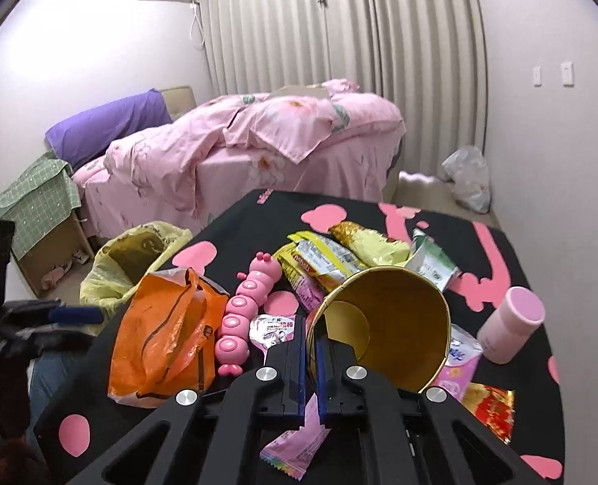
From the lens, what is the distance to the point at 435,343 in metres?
0.11

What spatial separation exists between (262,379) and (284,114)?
522mm

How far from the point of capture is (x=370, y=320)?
0.15m

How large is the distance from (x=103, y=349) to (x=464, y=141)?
93.38 inches

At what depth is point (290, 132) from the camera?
47.3 cm

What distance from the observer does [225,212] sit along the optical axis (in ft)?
1.50

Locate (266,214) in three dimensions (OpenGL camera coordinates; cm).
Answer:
(-5.6, 4.9, -43.7)

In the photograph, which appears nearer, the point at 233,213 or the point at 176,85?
the point at 233,213

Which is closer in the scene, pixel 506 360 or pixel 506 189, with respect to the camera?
pixel 506 360

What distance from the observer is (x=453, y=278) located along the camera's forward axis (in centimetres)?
28.3

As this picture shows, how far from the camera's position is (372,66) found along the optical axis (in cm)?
169.5

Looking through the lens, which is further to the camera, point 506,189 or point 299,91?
point 506,189

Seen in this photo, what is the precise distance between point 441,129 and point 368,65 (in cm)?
79.9

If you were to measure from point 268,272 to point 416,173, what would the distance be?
2.15 m

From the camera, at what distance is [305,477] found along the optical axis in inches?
4.84

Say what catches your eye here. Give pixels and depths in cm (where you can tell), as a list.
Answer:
- pink caterpillar toy (244,313): 23.3 cm
- pink bed (265,147)
- red paper cup (390,313): 14.3 cm
- orange bag (166,338): 17.8 cm
- red-gold packet (489,412): 12.6 cm
- pink bottle (514,325): 15.9 cm

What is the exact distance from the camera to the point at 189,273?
235mm

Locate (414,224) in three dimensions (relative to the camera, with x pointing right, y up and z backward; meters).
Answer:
(0.193, 0.033, -0.399)
